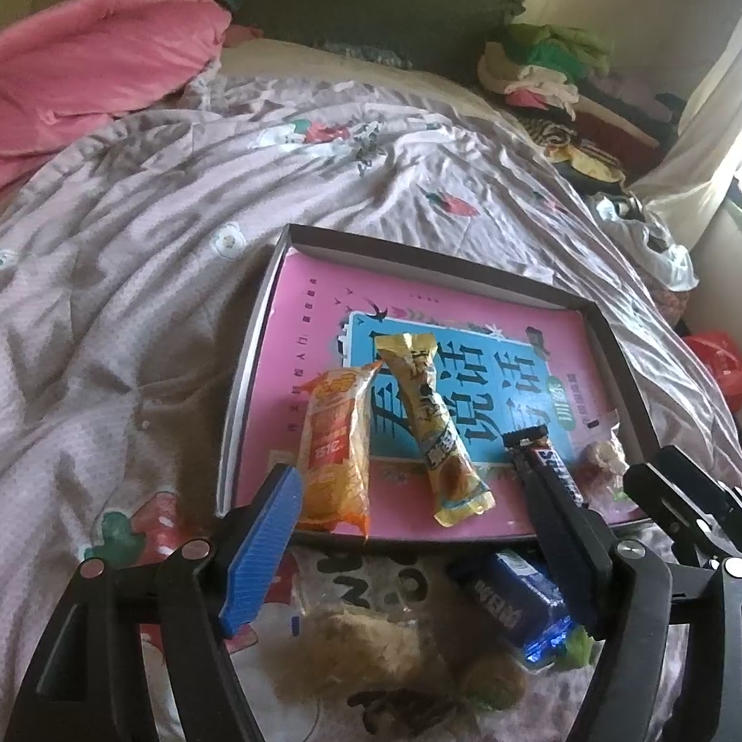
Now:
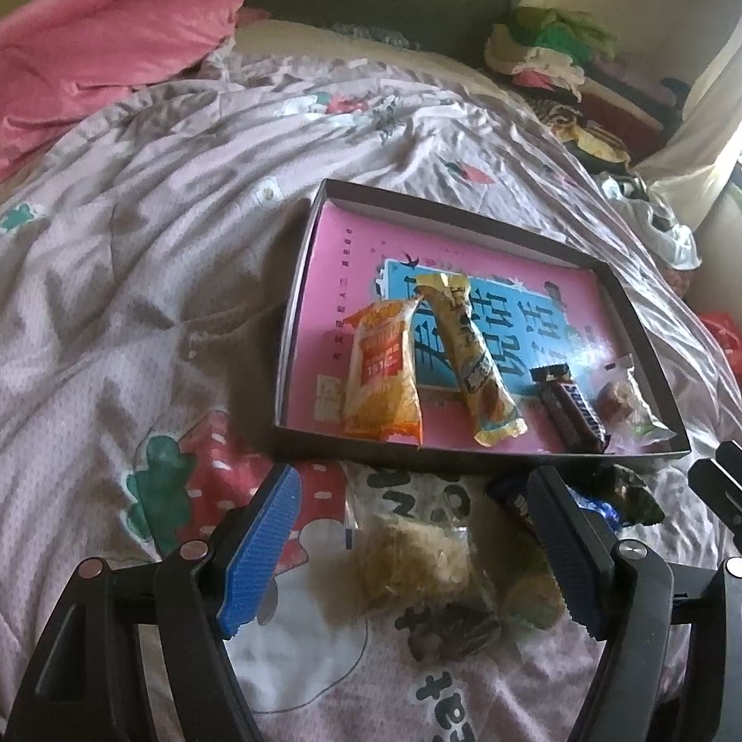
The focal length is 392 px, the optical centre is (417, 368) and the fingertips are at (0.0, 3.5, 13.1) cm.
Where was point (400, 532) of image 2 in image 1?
[345, 624]
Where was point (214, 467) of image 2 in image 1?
[160, 552]
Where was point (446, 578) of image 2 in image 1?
[394, 669]
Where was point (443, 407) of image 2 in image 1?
[403, 481]
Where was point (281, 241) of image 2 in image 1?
[237, 297]
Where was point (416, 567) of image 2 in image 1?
[362, 659]
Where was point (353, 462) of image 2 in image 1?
[302, 547]
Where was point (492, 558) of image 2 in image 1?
[448, 642]
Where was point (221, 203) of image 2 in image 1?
[180, 253]
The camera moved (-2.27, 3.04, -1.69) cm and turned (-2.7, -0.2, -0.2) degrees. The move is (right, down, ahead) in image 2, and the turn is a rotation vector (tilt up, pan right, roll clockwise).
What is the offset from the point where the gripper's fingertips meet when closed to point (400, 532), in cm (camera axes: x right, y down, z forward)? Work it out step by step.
Match in image 1: (345, 624)
Lens distortion: too large to triangulate
Estimated depth ≈ 15.9 cm
Right of the camera ≈ -0.7 cm
Down from the camera ≈ 7.1 cm
Offset = (right, down, depth) - fingertips = (-0.7, 7.1, 15.9) - (0.0, 3.5, 13.1) = (-0.7, 3.6, 2.8) cm
Between the fingers? no
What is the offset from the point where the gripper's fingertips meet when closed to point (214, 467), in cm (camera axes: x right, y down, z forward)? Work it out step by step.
Match in image 1: (160, 552)
Lens distortion: too large to triangulate
Estimated depth ≈ 15.0 cm
Right of the camera ≈ -8.8 cm
Down from the camera ≈ 4.3 cm
Offset = (right, down, depth) - fingertips = (-8.8, 4.3, 15.0) - (0.0, 3.5, 13.1) = (-8.8, 0.8, 1.9) cm
Between the fingers? no
